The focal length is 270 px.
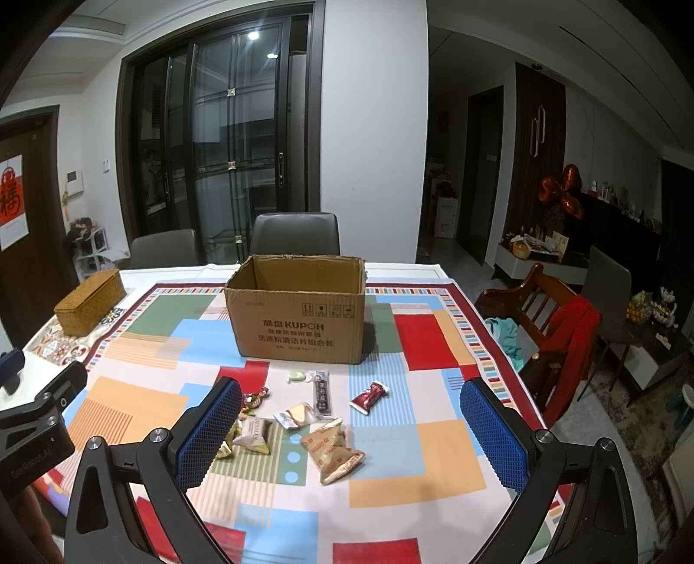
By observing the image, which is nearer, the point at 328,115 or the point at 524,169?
the point at 328,115

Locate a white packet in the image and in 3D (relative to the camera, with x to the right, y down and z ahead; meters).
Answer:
[256, 436], at (-0.128, 0.187, 0.314)

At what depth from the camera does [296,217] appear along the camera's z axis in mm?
1091

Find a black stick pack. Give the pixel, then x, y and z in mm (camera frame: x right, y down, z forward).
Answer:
(322,391), at (-46, 147, 409)

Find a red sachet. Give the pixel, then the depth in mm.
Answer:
(369, 397), 397 mm

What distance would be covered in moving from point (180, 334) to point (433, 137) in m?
4.227

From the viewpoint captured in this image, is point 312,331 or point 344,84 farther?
point 344,84

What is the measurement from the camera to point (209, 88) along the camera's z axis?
115.1 cm

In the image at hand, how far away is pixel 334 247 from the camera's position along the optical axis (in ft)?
3.607

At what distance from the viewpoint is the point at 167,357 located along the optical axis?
0.462m

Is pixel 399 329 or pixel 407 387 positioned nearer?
pixel 407 387

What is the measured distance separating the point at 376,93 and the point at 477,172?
90.42 inches

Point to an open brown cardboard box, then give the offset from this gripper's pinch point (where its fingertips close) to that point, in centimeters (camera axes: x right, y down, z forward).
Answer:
[299,321], offset (-8.4, 0.1, 30.1)

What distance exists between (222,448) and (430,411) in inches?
12.73

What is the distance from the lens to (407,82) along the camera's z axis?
43.68 inches

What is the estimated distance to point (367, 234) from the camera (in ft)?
5.209

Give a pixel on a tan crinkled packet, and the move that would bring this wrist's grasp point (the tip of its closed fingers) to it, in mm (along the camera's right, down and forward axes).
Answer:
(332,451), offset (-24, 153, 164)

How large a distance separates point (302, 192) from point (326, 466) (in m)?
1.551

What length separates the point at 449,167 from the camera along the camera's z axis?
3412 mm

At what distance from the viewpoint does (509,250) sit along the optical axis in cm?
219.8

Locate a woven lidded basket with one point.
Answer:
[89, 302]

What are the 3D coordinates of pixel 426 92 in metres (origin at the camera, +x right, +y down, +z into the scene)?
(0.426, -1.164, 1.138)

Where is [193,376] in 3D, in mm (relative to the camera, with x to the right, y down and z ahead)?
(-296, 146, 427)
